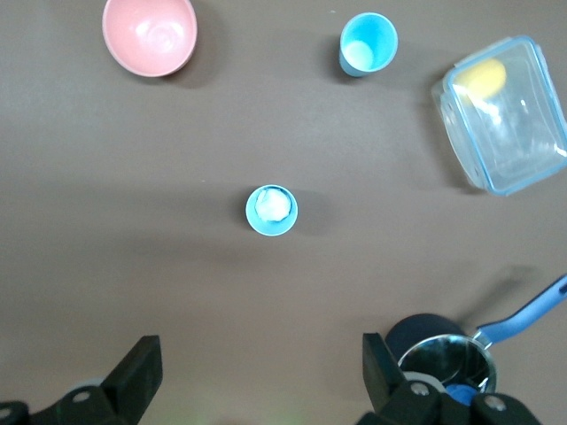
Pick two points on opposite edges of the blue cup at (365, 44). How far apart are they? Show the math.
True span ≈ 8.6 cm
Endpoints: (340, 44), (397, 44)
Span in pixels = 397 − 340 = 57 px
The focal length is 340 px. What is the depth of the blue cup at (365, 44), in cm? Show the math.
Distance from the camera = focal length × true span / span in pixels = 340 × 8.6 / 57 = 51.3 cm
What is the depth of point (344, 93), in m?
0.557
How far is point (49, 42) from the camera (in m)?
0.547
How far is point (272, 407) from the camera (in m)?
0.655
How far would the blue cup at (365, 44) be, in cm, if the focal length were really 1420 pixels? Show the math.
Distance from the camera = focal length × true span / span in pixels = 1420 × 8.6 / 57 = 214.2 cm
